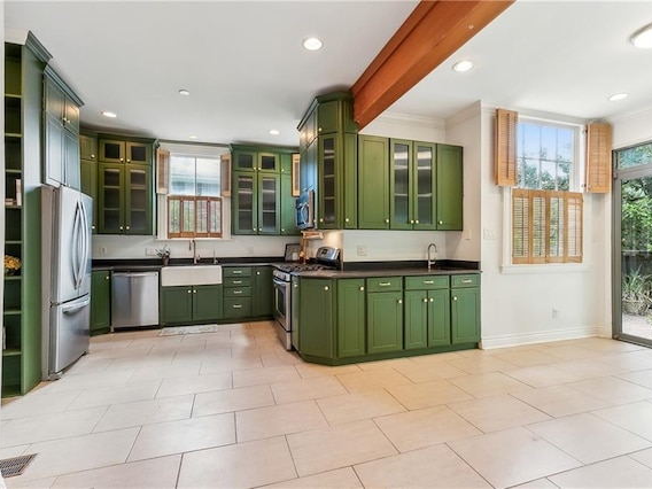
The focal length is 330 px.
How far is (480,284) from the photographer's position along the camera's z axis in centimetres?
382

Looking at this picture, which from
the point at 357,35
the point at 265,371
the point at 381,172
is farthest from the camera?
the point at 381,172

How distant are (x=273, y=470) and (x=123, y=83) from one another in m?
3.72

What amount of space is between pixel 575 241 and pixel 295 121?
3997 mm

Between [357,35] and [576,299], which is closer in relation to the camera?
[357,35]

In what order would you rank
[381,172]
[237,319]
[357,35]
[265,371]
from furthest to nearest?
[237,319], [381,172], [265,371], [357,35]

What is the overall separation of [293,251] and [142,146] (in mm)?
2816

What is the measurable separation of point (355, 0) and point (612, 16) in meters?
1.84

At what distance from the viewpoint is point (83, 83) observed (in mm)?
3331

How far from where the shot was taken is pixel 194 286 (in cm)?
487

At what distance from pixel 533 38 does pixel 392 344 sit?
2975 millimetres

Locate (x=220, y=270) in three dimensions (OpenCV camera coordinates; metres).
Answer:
(-1.60, 0.40, 4.99)

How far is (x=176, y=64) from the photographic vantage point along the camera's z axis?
9.79 ft

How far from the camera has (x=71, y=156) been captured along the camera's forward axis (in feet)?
11.7

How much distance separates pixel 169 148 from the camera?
17.4 ft

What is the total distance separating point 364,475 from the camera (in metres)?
1.71

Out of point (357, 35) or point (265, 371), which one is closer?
point (357, 35)

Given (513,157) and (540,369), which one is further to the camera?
(513,157)

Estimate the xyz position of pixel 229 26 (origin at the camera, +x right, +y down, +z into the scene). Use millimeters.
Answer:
(-729, -1635, 2461)

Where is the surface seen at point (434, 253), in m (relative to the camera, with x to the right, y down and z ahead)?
(1.43, 0.11, 4.29)

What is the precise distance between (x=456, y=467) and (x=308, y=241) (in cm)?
392

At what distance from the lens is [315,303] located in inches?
133

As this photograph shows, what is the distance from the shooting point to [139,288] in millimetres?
4584
